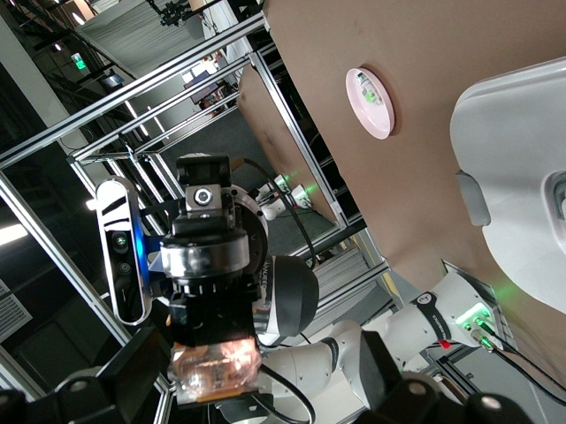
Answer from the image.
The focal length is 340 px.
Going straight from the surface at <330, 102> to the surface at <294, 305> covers 36.3 in.
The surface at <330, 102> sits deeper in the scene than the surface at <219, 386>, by 36.7 in.
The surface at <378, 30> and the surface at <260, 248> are 22.3 in apart.
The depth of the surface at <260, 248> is 11.6 in.
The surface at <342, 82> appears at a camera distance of 37.4 in.
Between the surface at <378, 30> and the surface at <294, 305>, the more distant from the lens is the surface at <378, 30>.
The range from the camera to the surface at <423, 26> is 21.2 in.
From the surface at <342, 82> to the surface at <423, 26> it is 16.6 in.
